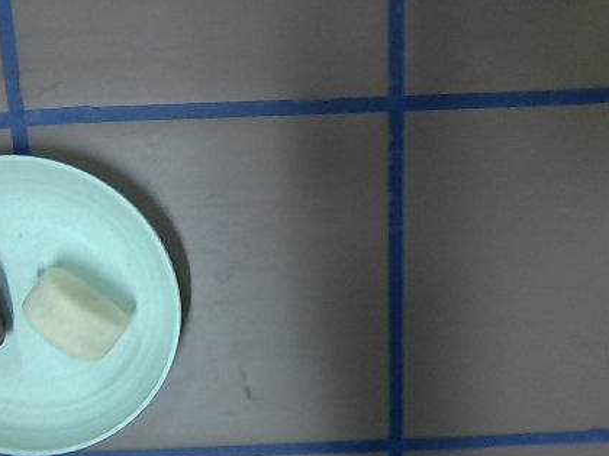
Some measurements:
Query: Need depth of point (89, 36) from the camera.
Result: I'd say 41.2 centimetres.
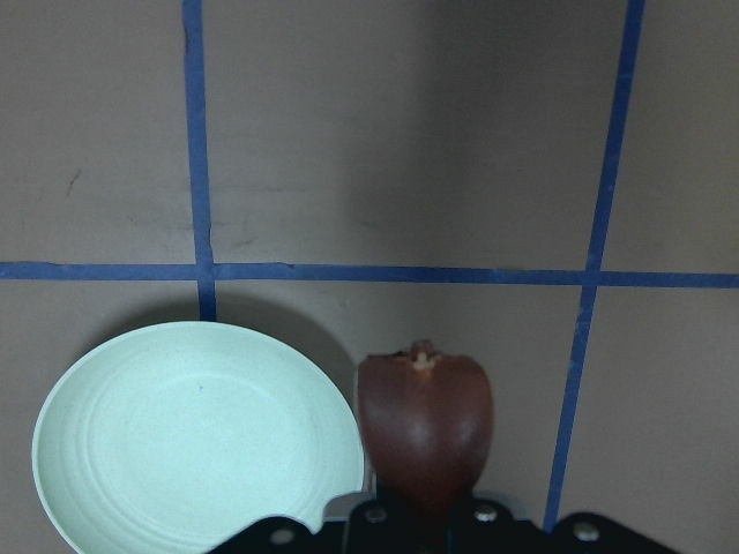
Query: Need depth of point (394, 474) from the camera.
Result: I'd say 12.6 centimetres.
